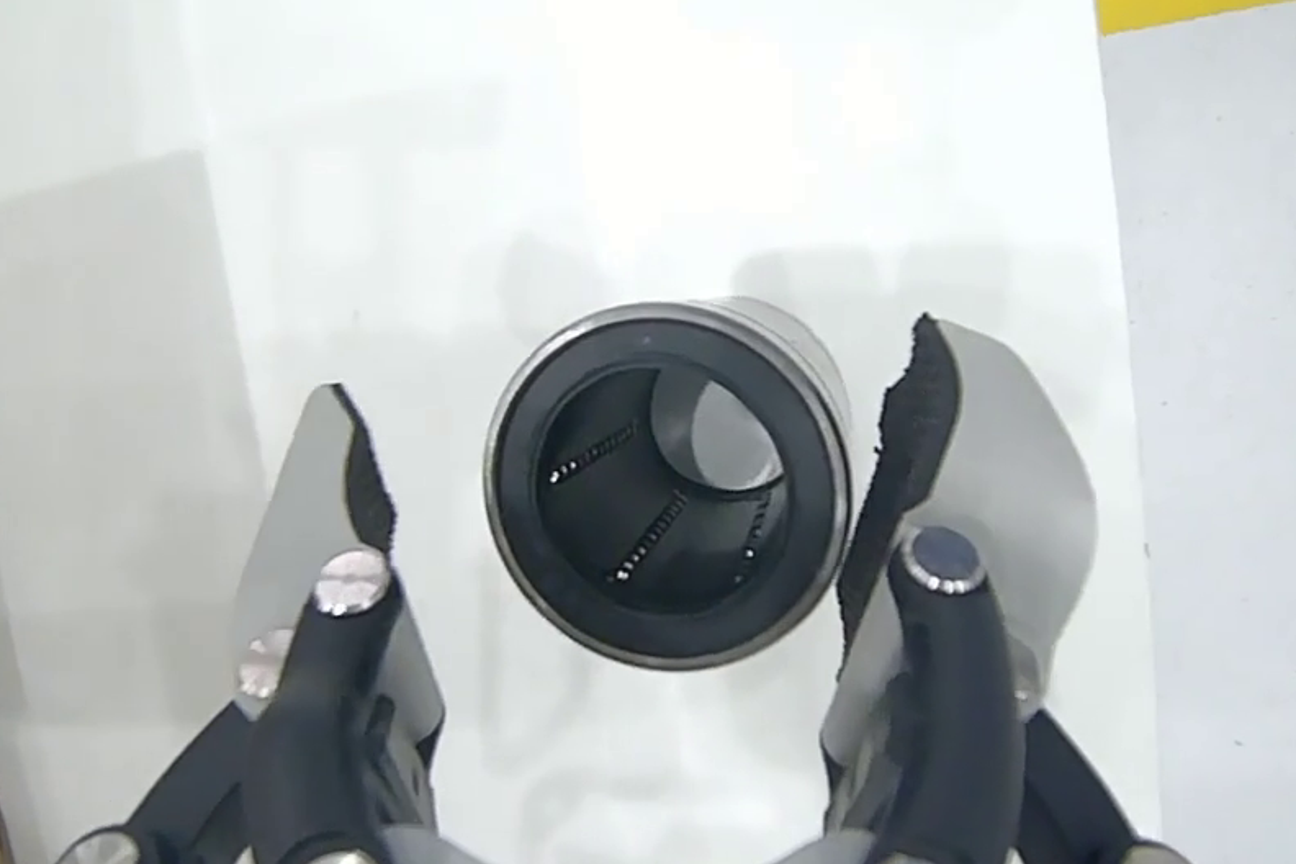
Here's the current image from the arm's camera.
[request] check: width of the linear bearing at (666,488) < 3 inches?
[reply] Yes
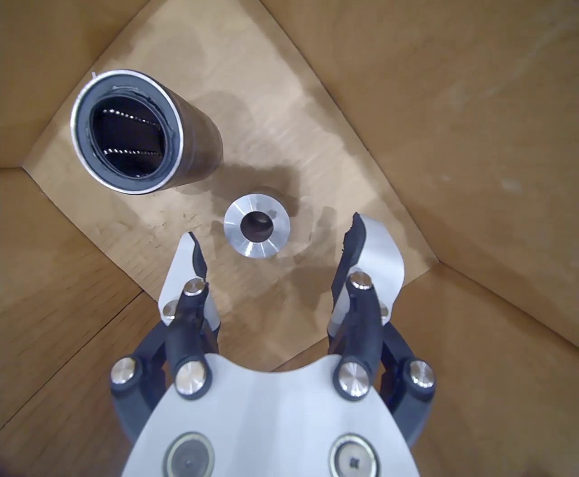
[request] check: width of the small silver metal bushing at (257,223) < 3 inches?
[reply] Yes
